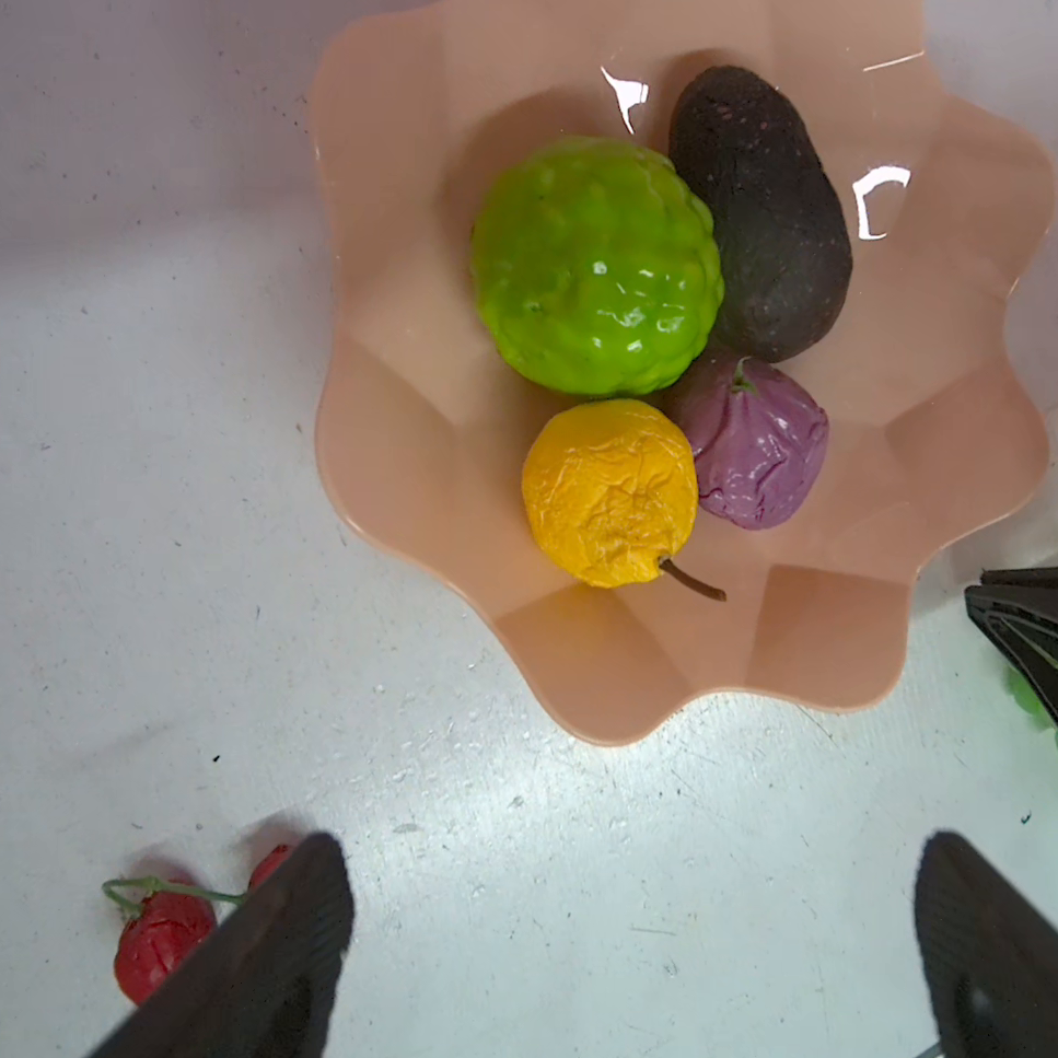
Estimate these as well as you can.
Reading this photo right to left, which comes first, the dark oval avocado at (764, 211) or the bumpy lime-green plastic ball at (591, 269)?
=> the dark oval avocado
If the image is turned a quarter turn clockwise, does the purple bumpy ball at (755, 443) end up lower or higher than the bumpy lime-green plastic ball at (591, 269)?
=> lower
